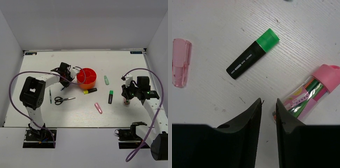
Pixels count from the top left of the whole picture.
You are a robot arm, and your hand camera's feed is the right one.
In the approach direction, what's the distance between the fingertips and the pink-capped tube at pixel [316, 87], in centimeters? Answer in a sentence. The along-axis distance from the fingertips to the pink-capped tube at pixel [316, 87] works out to 5.1 centimeters.
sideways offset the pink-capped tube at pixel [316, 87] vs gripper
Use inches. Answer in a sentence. To line the gripper up with the pink-capped tube at pixel [316, 87], it needs to move 2.8 inches right.
